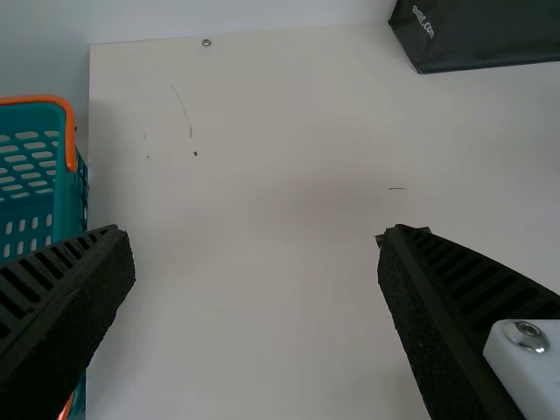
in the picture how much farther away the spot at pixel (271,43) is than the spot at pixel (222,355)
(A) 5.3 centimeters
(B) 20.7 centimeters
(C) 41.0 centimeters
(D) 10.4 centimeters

B

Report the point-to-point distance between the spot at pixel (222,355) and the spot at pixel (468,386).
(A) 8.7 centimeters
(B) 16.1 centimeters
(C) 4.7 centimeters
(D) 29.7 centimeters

D

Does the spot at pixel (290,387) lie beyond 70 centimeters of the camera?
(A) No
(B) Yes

A

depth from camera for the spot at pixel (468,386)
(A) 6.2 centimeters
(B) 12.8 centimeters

A

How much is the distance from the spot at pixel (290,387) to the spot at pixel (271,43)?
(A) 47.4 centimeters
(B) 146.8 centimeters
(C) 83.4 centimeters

A

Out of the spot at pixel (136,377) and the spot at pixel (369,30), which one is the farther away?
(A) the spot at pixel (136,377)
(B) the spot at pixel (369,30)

B

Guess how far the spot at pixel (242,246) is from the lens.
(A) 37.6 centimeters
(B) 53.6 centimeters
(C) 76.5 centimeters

A

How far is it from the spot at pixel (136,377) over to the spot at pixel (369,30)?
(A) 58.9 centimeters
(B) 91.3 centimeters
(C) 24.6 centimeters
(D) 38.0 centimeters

A

